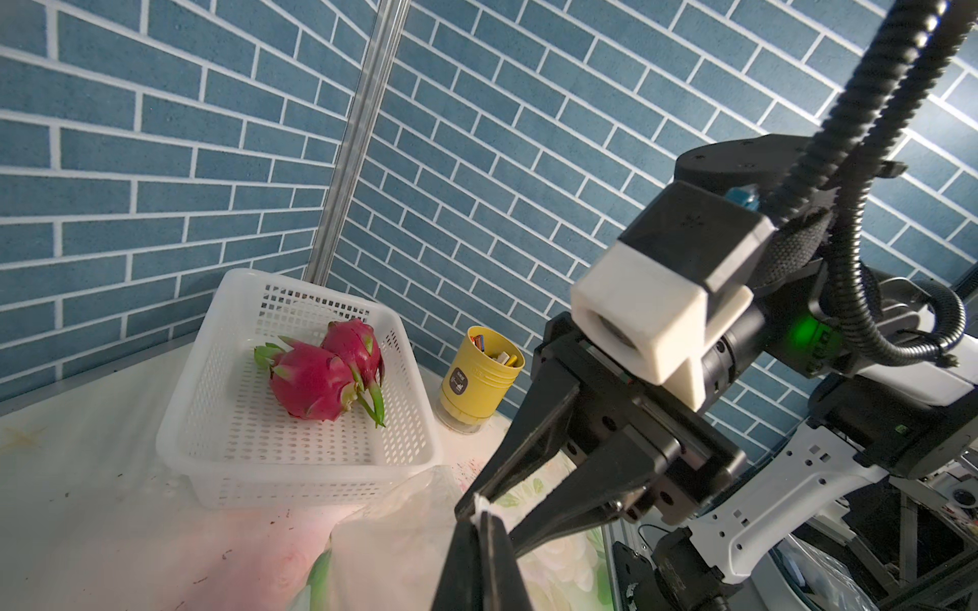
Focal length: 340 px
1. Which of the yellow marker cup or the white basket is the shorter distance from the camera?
the white basket
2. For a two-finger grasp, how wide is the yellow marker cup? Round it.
10 centimetres
